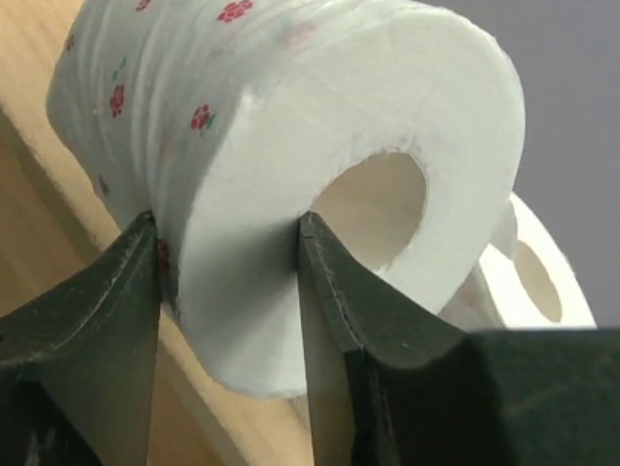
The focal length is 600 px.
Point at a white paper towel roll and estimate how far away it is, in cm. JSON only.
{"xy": [240, 89], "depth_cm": 12.0}
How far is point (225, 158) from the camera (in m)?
0.119
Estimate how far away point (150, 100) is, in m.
0.145
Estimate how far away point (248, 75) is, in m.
0.121
